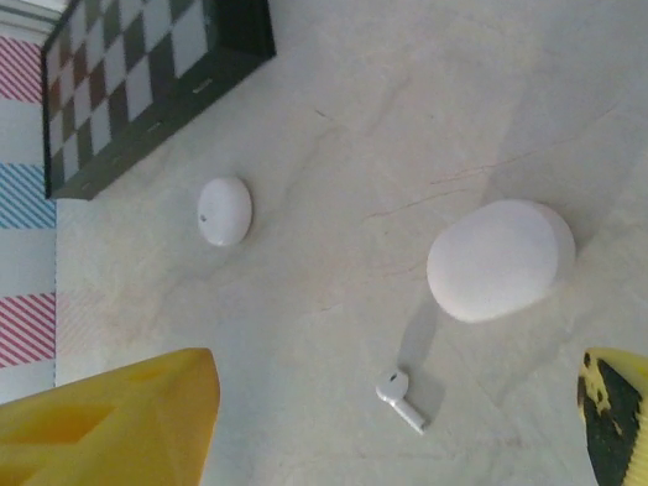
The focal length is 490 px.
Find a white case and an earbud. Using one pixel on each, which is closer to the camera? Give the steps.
White case: at (501, 261), depth ~ 18.2 cm
Earbud: at (396, 388), depth ~ 23.5 cm
Compare the depths: 18.2 < 23.5
Answer: white case
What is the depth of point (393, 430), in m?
0.246
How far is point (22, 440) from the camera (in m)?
0.062
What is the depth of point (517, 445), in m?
0.202
